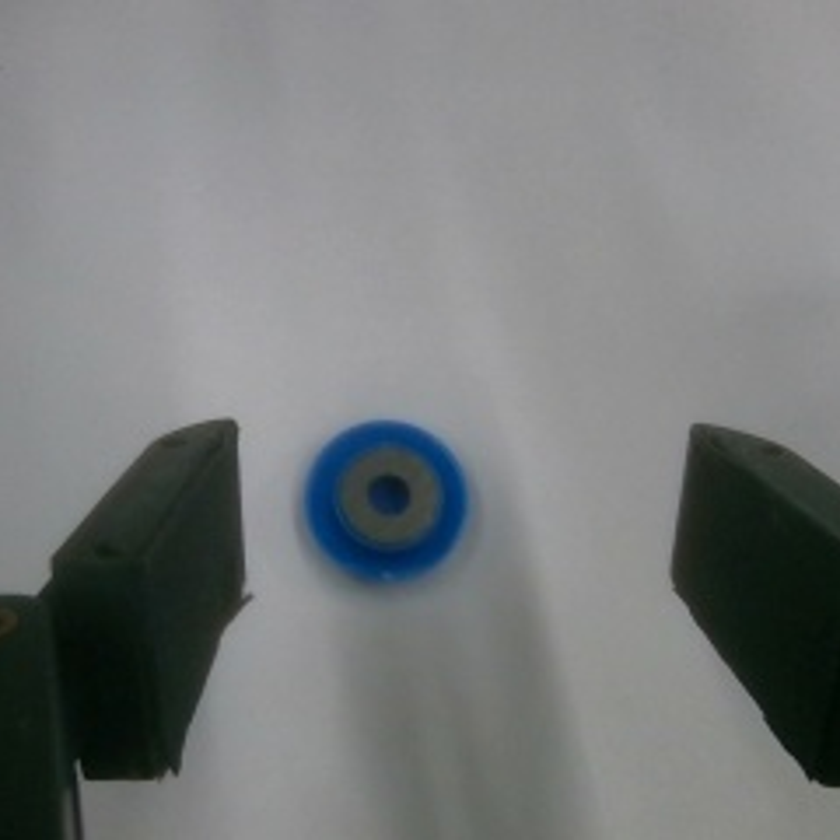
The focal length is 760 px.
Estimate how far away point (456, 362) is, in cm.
14.9
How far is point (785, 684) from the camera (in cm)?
7.4
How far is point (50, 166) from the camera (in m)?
0.156
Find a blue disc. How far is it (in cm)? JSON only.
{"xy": [383, 491], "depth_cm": 13.7}
